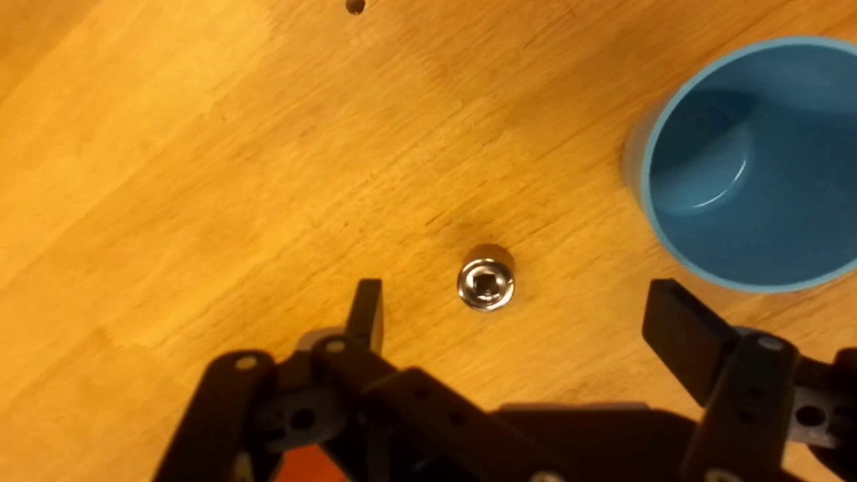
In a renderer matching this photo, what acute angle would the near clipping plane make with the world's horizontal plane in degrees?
17 degrees.
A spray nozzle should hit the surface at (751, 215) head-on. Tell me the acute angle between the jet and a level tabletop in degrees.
3 degrees.
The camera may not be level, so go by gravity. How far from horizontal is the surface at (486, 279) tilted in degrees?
1 degree.
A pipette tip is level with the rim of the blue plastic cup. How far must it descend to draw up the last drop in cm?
9 centimeters.
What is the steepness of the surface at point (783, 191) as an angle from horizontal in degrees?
86 degrees.
